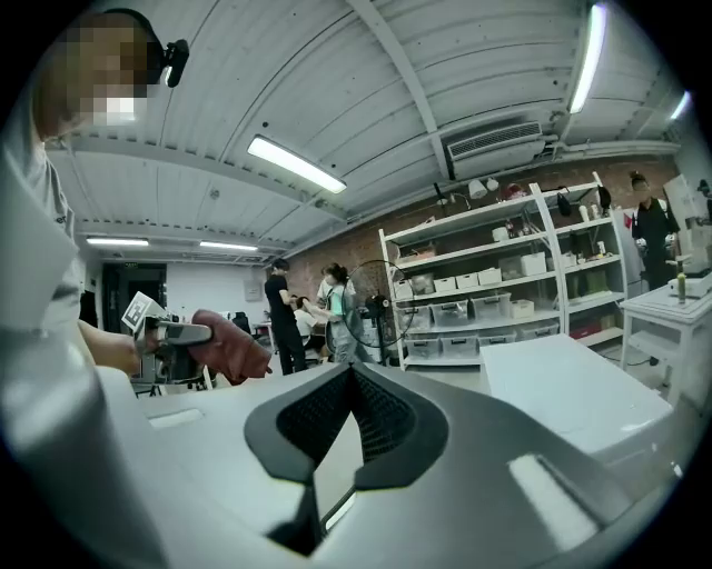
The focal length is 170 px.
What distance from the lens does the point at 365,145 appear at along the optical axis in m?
1.702

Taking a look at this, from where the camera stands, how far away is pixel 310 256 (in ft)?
13.505

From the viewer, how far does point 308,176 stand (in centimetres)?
162.6

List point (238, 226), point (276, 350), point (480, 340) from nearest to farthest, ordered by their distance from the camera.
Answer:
point (480, 340), point (238, 226), point (276, 350)

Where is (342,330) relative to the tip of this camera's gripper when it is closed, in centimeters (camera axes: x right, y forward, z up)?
(-12.2, 150.6, -43.5)

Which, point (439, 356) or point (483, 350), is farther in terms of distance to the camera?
point (439, 356)

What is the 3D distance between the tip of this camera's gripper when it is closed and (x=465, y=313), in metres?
2.011

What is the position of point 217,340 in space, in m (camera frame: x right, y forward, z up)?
(-0.213, 0.209, -0.092)

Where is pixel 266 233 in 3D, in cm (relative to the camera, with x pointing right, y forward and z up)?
(-204.4, 353.5, 109.2)

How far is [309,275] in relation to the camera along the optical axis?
13.454 feet

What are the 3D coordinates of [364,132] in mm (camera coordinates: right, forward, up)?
(102, 1516, 1665)

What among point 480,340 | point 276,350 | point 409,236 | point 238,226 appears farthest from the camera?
point 276,350

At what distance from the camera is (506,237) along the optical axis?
149.6 cm

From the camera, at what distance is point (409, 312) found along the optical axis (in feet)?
6.549

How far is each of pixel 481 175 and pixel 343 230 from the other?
2.666 m

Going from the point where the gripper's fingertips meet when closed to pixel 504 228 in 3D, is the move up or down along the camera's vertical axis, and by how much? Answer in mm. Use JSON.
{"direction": "up", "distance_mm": 669}

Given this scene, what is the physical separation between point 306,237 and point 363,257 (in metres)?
1.888

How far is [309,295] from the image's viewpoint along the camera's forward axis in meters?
4.073

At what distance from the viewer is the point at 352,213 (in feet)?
11.227

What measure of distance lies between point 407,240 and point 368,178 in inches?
45.79

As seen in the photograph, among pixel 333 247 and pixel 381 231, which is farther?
pixel 333 247

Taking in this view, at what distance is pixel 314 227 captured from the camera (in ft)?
12.581

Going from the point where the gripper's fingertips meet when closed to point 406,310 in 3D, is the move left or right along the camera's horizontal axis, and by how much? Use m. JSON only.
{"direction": "right", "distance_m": 0.647}

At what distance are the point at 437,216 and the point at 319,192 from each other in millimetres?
1908

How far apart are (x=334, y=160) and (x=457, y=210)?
192.4 centimetres

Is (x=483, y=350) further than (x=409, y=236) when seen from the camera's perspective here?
No

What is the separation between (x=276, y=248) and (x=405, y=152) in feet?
12.033
